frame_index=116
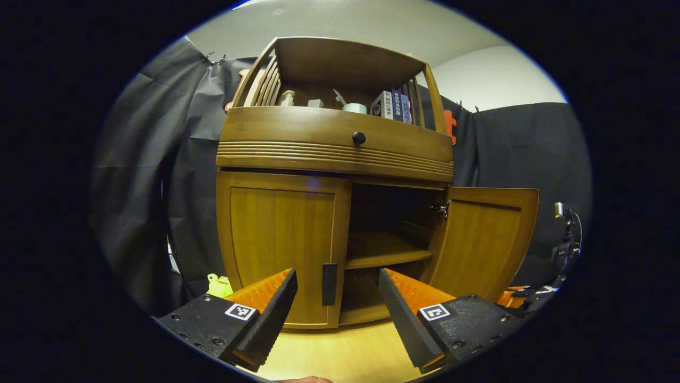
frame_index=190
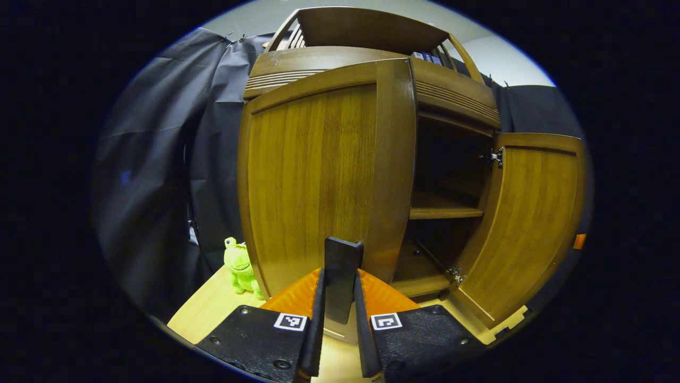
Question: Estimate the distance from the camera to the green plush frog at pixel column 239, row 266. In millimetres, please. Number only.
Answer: 352

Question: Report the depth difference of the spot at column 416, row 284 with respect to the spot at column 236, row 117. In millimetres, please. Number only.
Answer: -203

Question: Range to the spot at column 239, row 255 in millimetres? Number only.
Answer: 366

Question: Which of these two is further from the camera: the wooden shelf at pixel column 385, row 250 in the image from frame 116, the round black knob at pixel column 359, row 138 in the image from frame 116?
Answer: wooden shelf

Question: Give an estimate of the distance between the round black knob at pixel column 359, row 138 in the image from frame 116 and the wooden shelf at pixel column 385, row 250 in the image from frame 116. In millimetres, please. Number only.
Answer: 353

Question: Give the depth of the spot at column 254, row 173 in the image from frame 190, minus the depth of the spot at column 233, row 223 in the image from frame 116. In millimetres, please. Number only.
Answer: -84

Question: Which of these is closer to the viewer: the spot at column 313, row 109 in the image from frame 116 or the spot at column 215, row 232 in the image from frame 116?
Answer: spot at column 313, row 109 in the image from frame 116

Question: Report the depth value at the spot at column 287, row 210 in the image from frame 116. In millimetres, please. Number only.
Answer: 322

